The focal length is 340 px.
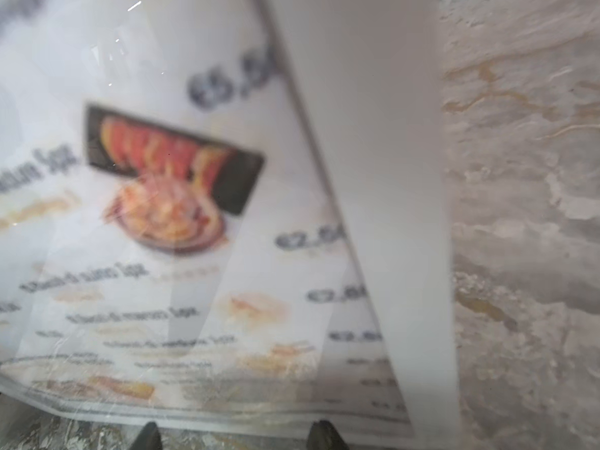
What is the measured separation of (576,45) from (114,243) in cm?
17.0

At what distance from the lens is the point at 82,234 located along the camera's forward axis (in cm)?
6.2

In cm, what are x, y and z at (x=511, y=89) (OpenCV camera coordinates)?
(7.7, -4.7, 14.8)

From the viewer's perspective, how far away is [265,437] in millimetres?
119

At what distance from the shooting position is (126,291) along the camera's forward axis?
7.3cm

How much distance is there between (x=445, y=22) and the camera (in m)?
0.17

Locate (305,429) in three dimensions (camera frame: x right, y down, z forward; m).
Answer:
(0.001, 0.065, 0.115)

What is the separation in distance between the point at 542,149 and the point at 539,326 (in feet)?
0.19

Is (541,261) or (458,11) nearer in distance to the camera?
(541,261)

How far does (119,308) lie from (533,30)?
17.8cm

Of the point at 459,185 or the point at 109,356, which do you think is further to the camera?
the point at 459,185

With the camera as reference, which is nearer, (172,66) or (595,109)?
(172,66)

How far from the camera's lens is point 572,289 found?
0.11 m

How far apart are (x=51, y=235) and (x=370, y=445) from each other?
0.11 m

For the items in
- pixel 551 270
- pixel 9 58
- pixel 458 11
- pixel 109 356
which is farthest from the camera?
pixel 458 11

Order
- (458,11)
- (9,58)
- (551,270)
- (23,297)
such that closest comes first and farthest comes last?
(9,58), (23,297), (551,270), (458,11)

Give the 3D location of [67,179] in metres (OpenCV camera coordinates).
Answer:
(-0.041, -0.008, 0.054)

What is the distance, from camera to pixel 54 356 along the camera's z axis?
0.10 metres

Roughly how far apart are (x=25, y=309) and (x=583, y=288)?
15.5 centimetres

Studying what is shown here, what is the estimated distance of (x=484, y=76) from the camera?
0.15 metres

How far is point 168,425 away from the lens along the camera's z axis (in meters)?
0.13

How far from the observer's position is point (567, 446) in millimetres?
98

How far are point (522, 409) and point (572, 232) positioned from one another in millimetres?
52
